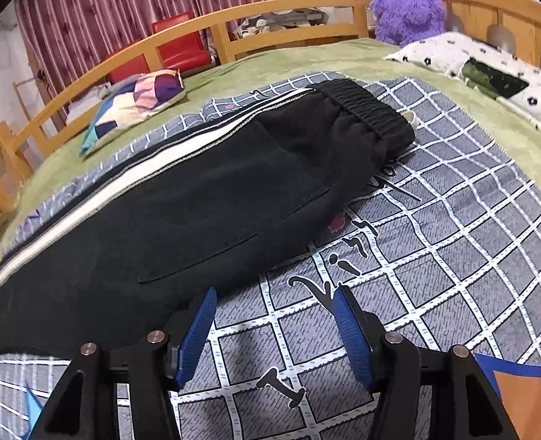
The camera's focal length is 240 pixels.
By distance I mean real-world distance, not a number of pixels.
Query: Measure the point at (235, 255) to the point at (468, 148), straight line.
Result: 288 mm.
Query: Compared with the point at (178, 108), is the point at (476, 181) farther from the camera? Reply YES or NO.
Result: NO.
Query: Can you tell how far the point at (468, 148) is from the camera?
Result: 209 mm.
